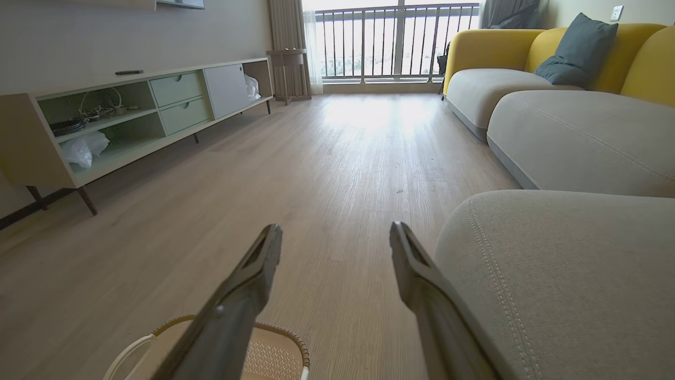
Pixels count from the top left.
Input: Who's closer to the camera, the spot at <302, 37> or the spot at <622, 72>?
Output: spot at <622, 72>
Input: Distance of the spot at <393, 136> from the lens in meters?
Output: 1.75
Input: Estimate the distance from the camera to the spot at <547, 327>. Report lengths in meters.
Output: 0.24
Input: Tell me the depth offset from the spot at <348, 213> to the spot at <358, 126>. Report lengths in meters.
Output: 0.98
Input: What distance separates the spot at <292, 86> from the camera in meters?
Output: 2.99
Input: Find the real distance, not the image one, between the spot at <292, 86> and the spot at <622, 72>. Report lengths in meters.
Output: 2.63
